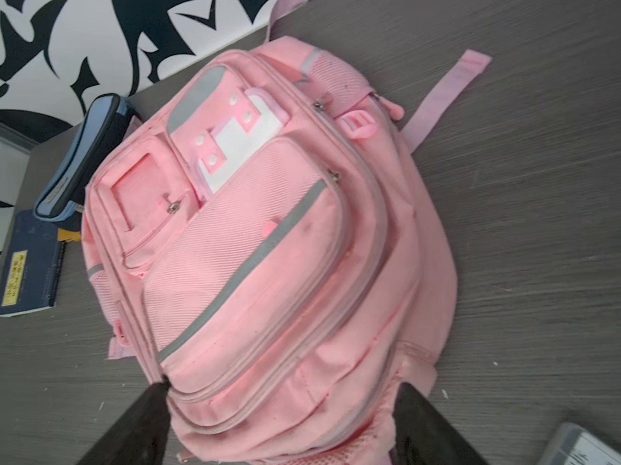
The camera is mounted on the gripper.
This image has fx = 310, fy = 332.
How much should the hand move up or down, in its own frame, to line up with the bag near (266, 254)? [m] 0.036 m down
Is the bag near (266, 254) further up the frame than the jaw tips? yes
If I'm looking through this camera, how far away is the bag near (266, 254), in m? 0.227 m
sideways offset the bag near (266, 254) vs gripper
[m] 0.012 m to the left
